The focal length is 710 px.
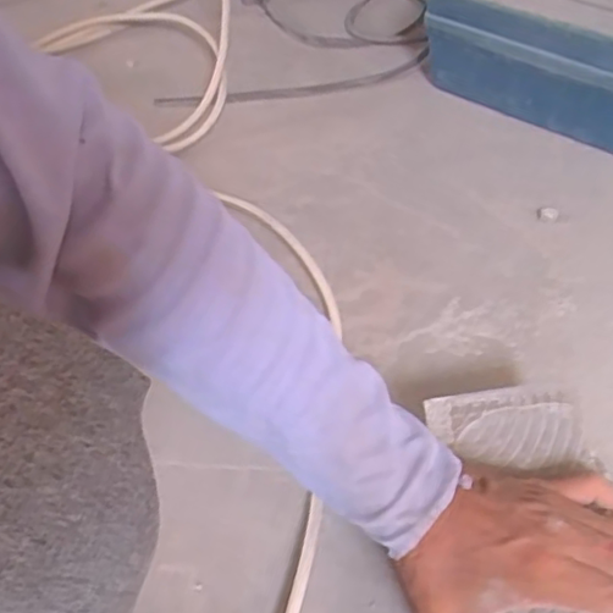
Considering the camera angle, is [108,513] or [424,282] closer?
[108,513]

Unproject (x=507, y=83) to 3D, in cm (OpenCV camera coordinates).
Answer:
(20.6, -22.8, 71.9)

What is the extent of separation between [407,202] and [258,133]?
19.6 cm

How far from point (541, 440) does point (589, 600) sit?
0.373ft

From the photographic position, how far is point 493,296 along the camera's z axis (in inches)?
23.22

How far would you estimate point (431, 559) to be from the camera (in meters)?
0.36

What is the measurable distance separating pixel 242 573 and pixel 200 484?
74 mm

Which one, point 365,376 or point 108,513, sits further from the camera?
point 365,376

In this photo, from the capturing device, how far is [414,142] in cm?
73.7

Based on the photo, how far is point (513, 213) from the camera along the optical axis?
2.119 ft

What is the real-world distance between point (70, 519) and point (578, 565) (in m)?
0.27

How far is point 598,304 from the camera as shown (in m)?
0.57

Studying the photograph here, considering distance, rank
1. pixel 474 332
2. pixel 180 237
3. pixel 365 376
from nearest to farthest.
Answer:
pixel 180 237 → pixel 365 376 → pixel 474 332

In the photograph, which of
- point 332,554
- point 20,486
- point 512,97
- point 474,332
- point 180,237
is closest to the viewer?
point 20,486

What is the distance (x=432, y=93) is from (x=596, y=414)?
43.1 cm

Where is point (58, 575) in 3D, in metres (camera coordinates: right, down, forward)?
(-0.050, 0.055, 0.150)

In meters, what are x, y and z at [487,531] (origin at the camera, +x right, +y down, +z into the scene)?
(0.093, 0.116, 0.354)

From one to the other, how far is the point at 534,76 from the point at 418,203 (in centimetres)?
17.5

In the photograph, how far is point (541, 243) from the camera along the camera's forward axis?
0.62m

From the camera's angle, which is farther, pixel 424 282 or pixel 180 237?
pixel 424 282

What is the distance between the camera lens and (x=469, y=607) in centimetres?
35.1

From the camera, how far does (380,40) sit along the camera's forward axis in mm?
851

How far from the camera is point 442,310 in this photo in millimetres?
583
